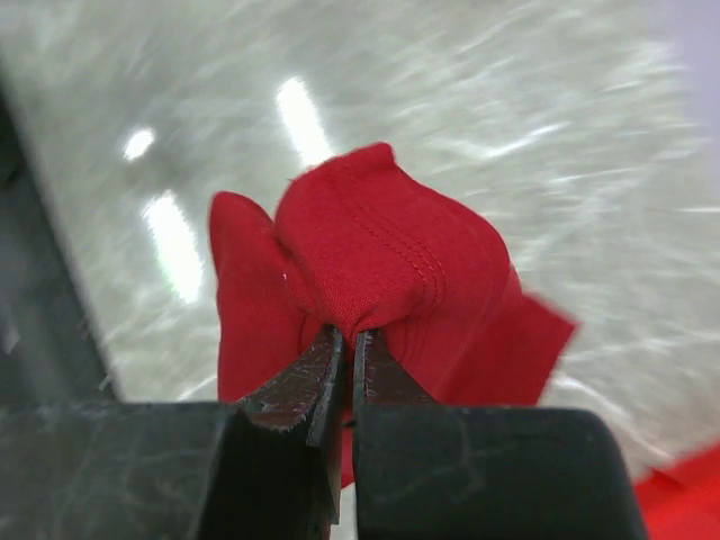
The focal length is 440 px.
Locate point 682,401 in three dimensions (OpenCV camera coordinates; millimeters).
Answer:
(355, 151, 496)

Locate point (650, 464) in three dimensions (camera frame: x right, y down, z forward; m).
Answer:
(0.314, 0.219, 0.487)

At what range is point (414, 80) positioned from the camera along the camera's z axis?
18.86 inches

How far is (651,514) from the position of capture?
1.329 ft

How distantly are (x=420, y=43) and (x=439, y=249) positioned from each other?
0.408 meters

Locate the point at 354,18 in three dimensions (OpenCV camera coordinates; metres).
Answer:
(-0.015, -0.269, 0.475)

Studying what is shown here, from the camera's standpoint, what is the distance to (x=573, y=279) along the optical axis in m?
0.488

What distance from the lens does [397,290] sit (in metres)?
0.138

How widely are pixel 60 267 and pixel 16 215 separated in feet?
0.211

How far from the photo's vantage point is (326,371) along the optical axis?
9.4cm

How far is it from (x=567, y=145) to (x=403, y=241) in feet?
1.400

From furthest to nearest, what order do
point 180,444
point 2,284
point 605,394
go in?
point 605,394 > point 2,284 > point 180,444

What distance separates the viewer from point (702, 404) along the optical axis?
49.9 centimetres

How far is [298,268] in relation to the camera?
0.146 meters

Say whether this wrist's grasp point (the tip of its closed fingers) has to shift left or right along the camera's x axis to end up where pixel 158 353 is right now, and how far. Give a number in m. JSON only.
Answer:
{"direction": "left", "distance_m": 0.201}

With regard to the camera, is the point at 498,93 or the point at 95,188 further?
the point at 498,93

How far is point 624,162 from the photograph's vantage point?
50.5cm

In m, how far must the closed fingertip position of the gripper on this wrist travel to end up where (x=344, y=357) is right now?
0.042

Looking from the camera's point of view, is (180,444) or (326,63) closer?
(180,444)

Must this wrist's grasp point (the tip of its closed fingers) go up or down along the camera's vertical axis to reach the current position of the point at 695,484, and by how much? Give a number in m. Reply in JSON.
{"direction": "down", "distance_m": 0.190}

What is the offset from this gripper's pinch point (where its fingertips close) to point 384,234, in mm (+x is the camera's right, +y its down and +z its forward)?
(10, -30, 1)

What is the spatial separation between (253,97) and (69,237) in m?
0.229

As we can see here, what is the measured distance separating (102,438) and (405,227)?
0.424 ft

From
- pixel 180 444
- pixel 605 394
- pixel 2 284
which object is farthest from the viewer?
pixel 605 394

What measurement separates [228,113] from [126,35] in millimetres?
128

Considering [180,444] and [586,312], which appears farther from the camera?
[586,312]

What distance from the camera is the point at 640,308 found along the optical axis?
0.496 metres
